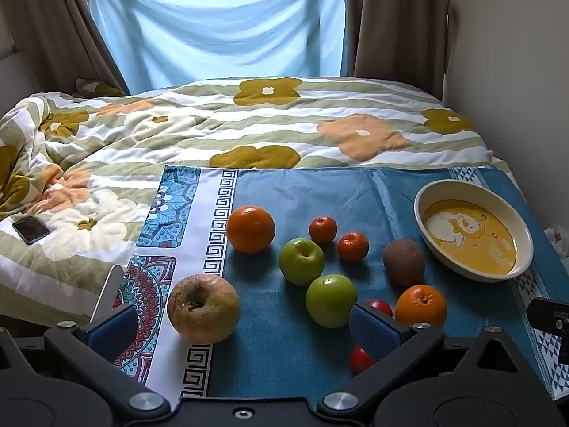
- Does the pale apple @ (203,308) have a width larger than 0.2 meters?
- nope
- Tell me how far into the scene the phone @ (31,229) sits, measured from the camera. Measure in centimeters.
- 80.1 centimeters
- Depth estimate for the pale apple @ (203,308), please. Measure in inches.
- 12.2 inches
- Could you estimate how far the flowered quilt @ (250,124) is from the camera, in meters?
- 1.090 meters
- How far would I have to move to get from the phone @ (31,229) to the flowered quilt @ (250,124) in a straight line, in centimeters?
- 77.8 centimeters
